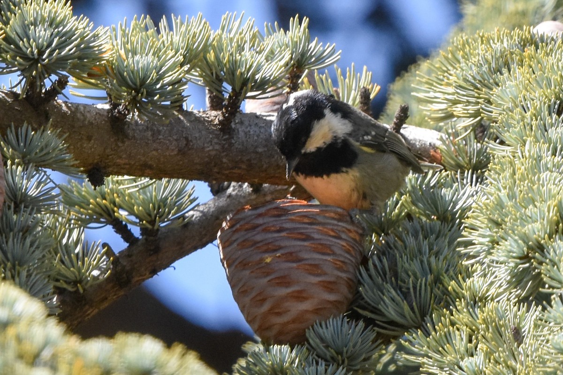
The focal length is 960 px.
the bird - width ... 2.1 inches
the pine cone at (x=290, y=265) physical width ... 2.3 inches
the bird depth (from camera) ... 21.1 inches
